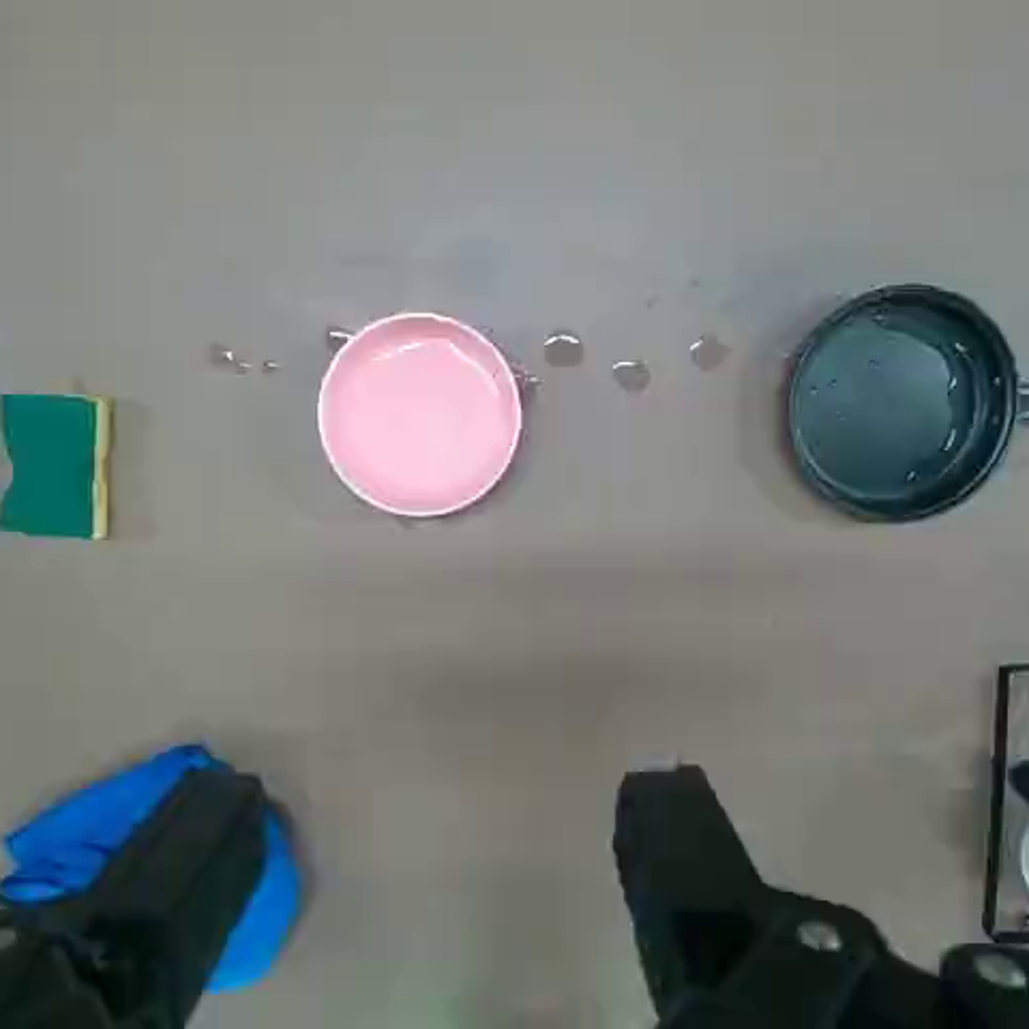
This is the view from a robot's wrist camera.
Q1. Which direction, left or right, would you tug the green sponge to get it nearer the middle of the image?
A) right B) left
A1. A

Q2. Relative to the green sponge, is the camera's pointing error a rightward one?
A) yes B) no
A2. A

